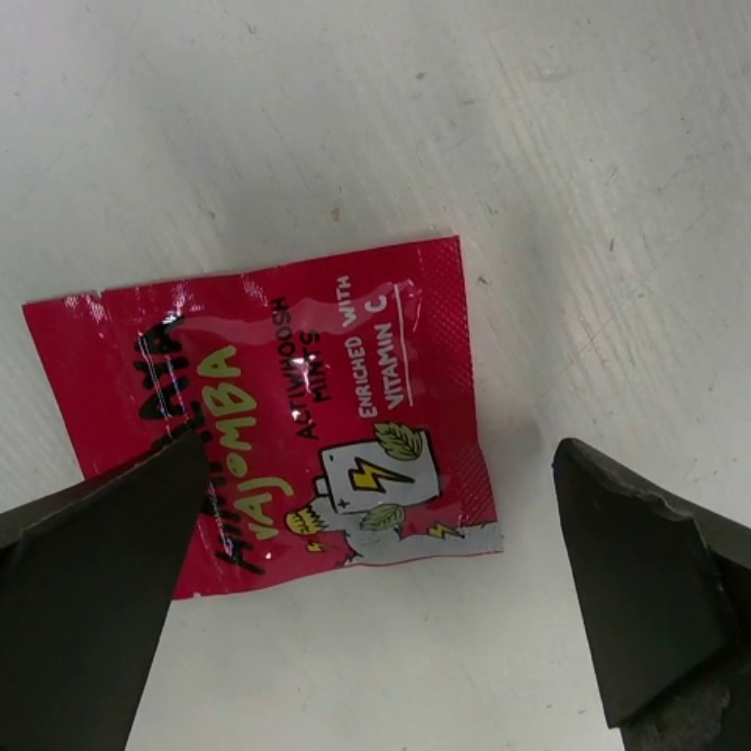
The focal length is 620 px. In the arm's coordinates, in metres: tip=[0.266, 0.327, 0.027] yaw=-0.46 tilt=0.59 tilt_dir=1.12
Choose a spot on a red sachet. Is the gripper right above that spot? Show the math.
Red sachet: pixel (318, 374)
Where the gripper would land: (379, 445)
Error right in the picture ≈ -0.015 m
Error up in the picture ≈ 0.018 m
Picture right, in the arm's axes = (cos(yaw), sin(yaw)) = (cos(-0.46), sin(-0.46)) = (0.896, -0.444)
Picture up, in the arm's axes = (-sin(yaw), cos(yaw)) = (0.444, 0.896)
Move = error right × picture right + error up × picture up = -0.015 × (0.896, -0.444) + 0.018 × (0.444, 0.896) = (-0.005, 0.023) m
New position = tip + move = (0.266, 0.327) + (-0.005, 0.023) = (0.261, 0.350) m
Distance to move = √((-0.005)² + 0.023²) = 0.024 m
Lined up (within 0.02 m)? 0.024 ≥ 0.02, so no
